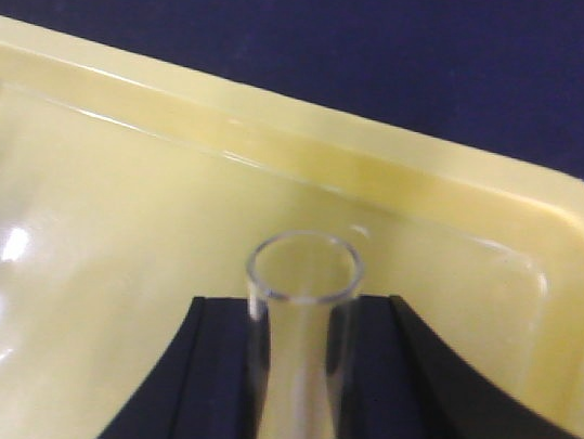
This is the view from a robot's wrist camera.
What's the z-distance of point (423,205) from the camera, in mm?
209 millimetres.
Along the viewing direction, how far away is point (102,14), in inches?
11.0 inches.
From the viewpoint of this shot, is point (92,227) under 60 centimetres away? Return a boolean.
True
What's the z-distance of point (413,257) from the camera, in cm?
21.4 centimetres.
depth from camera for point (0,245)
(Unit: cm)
26.1 centimetres.
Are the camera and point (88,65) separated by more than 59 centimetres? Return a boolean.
False
